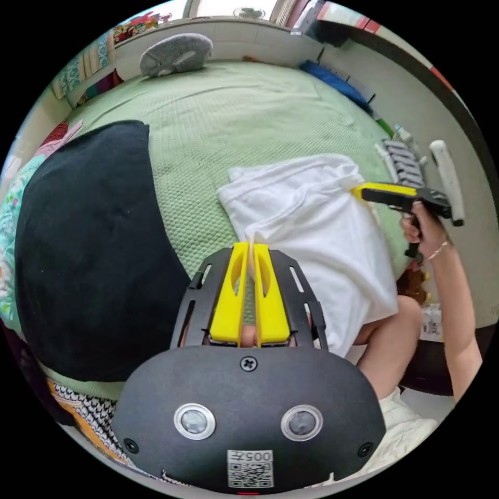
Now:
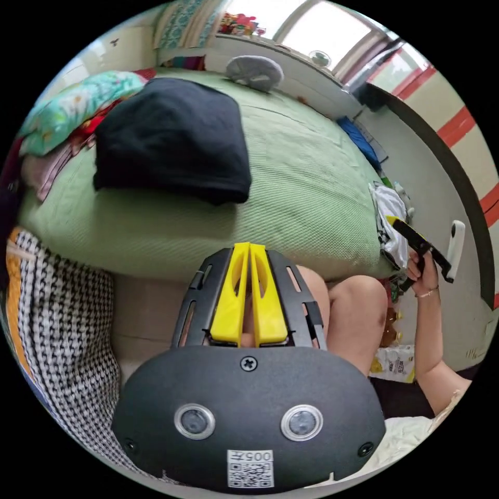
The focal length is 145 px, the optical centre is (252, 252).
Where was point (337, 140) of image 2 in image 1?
[312, 92]
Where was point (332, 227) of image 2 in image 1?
[356, 277]
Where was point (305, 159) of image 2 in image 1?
[287, 153]
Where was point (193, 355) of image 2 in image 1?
on the gripper
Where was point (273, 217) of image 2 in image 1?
hidden
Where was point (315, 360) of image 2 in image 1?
on the gripper
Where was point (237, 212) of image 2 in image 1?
hidden
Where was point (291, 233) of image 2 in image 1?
hidden
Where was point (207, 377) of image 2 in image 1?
on the gripper
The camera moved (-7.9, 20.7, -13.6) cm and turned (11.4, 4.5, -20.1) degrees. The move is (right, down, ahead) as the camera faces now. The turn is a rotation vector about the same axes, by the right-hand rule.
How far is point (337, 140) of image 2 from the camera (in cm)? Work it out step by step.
Same point in image 1: (312, 92)
Lens distortion: too large to triangulate
Depth ≈ 69.6 cm
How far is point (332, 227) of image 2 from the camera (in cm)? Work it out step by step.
Same point in image 1: (356, 277)
Lens distortion: too large to triangulate
Depth ≈ 34.4 cm
